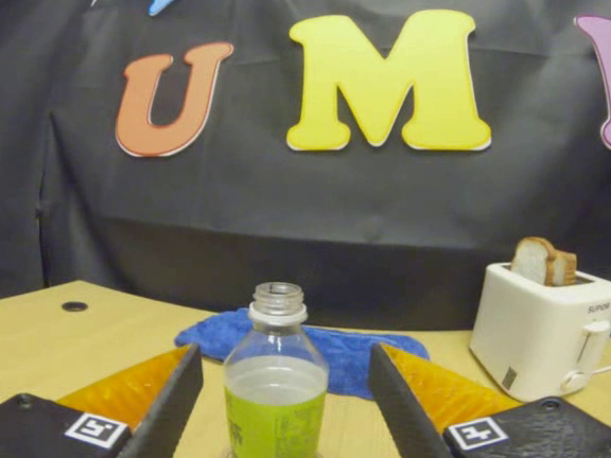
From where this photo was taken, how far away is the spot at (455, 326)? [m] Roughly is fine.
0.54 meters
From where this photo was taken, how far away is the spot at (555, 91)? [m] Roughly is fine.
0.41 meters
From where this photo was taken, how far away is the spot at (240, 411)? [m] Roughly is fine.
0.16 meters
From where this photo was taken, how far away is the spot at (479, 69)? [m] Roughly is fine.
0.47 meters
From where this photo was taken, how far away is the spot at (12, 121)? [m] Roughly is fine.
0.71 meters
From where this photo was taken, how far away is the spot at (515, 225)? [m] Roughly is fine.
0.47 meters
